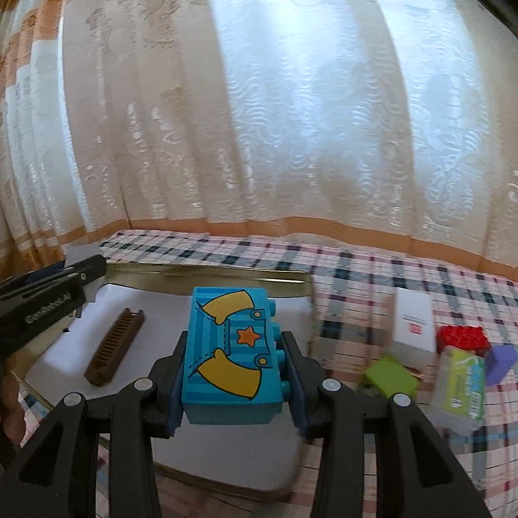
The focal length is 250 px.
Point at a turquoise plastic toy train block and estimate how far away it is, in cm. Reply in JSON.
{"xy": [233, 360], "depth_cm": 9.4}
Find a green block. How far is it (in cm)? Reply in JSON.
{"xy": [386, 375], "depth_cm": 14.4}
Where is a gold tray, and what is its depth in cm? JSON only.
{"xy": [173, 279], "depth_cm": 28.8}
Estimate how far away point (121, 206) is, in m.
0.535
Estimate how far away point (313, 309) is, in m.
0.235
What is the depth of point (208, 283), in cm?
27.7
